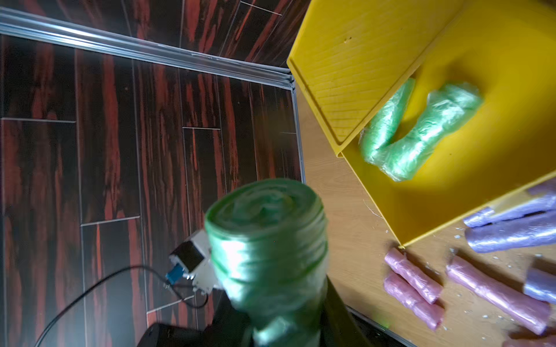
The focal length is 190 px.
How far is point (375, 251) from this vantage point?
47.0 centimetres

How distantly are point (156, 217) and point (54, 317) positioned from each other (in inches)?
10.22

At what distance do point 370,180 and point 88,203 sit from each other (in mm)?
610

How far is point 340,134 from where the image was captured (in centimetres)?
25.8

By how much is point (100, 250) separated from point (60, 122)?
0.289m

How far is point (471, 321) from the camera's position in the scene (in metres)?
0.325

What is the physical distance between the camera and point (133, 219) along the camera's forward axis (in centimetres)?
50.1

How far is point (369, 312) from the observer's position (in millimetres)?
496

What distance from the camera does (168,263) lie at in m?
0.531

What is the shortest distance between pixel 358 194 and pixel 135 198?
0.579 metres

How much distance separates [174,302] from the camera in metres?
0.529

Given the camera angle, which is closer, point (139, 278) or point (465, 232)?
point (465, 232)

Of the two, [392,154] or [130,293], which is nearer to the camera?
[392,154]

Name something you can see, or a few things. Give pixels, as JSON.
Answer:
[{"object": "thin black cable", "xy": [93, 287]}]

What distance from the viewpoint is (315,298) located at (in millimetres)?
67

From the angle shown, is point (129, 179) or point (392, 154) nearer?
point (392, 154)

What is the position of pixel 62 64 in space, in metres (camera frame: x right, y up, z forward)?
(-0.503, 0.230, 0.446)

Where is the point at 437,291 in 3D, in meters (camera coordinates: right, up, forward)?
(0.278, -0.200, 0.348)
